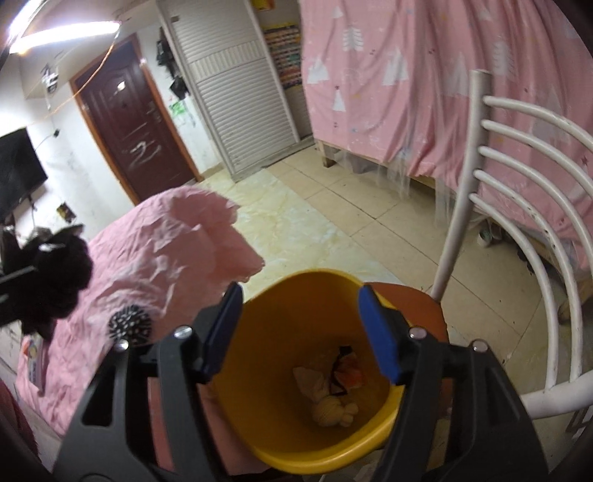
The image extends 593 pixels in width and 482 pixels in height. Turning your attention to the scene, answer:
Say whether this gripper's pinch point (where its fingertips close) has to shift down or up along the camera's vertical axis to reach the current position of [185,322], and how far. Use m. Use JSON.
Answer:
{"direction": "down", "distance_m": 0.055}

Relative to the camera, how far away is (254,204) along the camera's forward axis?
171.5 cm

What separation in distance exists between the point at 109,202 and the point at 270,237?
220.8 cm

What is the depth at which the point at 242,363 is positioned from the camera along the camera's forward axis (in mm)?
278

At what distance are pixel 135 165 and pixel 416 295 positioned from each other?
110.97 inches

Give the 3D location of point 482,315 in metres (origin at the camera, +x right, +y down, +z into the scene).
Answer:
(0.748, 0.336, 0.670)

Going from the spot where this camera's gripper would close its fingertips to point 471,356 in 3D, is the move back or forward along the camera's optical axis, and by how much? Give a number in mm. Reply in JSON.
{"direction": "back", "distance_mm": 73}

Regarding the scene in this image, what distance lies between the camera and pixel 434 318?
0.366 m

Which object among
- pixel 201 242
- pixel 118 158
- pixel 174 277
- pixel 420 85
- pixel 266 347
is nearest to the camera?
pixel 174 277

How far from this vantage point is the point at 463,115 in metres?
0.696

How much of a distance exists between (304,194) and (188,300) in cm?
144.6

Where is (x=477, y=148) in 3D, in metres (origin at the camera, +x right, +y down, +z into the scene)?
(0.231, -0.112, 0.217)

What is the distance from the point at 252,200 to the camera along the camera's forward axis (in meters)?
1.769

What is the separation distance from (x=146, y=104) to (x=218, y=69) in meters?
1.013

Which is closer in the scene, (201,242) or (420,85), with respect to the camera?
(201,242)

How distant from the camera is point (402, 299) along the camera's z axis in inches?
15.84

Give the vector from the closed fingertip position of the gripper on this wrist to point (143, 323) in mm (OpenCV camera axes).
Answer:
(-148, 47, 34)

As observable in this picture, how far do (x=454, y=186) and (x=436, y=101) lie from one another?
385mm

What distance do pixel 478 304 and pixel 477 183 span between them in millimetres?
775

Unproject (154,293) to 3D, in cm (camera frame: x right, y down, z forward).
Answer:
(-15.3, 6.2, 19.7)

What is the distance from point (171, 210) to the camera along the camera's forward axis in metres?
0.308

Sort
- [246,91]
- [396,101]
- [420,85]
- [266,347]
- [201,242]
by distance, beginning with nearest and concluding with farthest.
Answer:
1. [201,242]
2. [266,347]
3. [420,85]
4. [396,101]
5. [246,91]

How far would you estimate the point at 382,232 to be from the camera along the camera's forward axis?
45.58 inches

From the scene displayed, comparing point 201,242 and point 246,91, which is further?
point 246,91

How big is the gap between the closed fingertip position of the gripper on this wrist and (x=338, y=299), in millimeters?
184

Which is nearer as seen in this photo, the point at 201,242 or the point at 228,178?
the point at 201,242

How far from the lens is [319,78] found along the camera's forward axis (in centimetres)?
125.0
